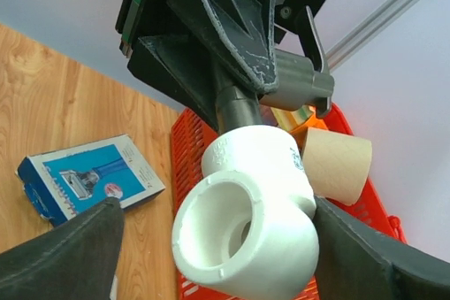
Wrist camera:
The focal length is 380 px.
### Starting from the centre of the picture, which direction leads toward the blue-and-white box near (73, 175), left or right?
left

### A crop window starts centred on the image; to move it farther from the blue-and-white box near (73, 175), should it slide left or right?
right

